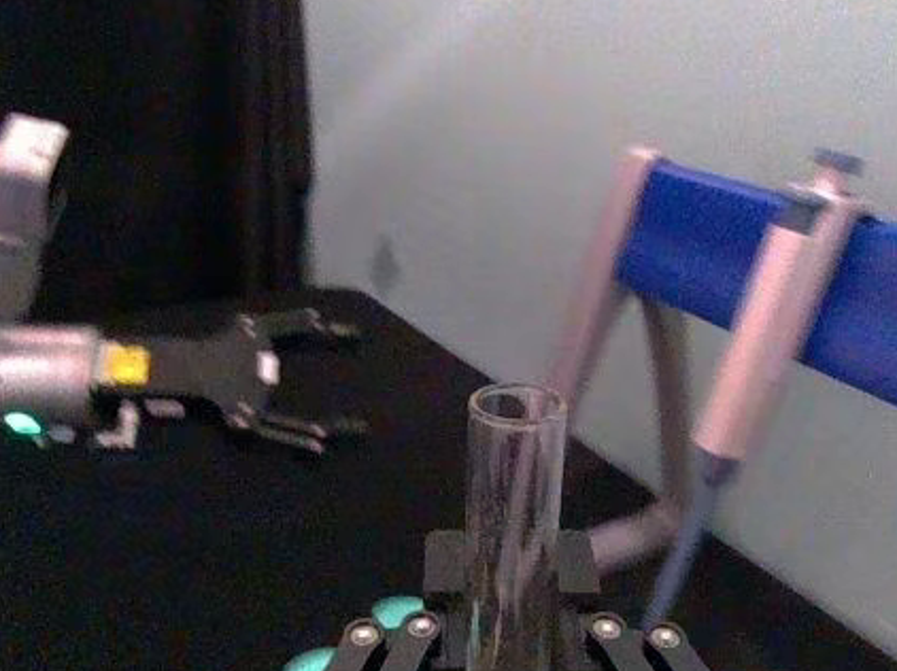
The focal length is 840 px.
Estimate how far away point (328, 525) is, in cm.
57.2
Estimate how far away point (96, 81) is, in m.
0.950
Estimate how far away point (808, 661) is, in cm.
47.2
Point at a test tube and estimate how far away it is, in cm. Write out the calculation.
Location: (509, 652)
Edges: (468, 553), (553, 555)
Size in the image = √((553 - 468)² + (555 - 553)²) = 85 px
Physical size ≈ 1.4 cm
Distance from the camera = focal length · physical size / size in the image = 840 · 1.4 / 85 = 13.8 cm
